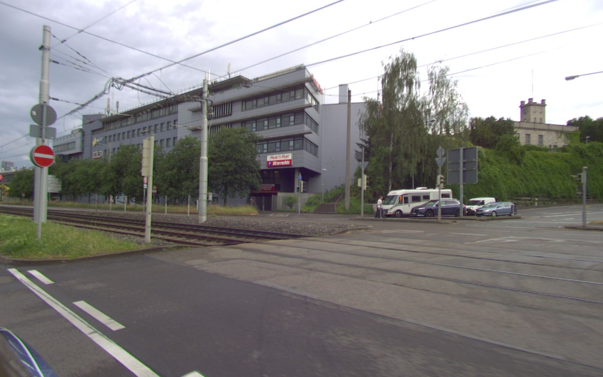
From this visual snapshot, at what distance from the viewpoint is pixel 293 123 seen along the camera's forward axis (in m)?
48.7

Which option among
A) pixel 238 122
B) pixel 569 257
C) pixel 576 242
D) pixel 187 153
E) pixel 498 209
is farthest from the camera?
pixel 238 122

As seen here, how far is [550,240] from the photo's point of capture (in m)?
12.6

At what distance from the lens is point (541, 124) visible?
68.7 meters

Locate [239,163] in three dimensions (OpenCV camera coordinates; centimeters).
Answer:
(-725, -287, 4017)

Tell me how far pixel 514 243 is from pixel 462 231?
562 cm

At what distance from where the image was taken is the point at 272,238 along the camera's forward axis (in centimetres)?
1336

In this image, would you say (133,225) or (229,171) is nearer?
(133,225)

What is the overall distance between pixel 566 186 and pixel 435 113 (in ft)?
96.3

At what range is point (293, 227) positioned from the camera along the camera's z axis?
16.6 m

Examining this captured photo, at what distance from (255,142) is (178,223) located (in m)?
22.9

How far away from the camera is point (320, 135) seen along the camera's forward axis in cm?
5722

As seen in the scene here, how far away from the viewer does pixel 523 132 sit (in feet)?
222

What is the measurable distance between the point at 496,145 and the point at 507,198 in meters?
20.8

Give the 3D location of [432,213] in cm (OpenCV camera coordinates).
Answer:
(1124, 205, 2936)

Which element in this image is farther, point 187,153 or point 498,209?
point 187,153

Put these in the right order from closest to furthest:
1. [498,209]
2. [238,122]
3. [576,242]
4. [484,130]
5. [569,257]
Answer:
[569,257] → [576,242] → [498,209] → [238,122] → [484,130]

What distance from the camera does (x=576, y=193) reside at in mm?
54247

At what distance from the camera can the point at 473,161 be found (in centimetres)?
2654

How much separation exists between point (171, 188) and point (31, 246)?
41.0 m

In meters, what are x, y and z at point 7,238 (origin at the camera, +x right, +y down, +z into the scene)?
(-8.12, 1.34, 9.45)

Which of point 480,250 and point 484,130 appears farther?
point 484,130

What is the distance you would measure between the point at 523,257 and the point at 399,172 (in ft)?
99.5
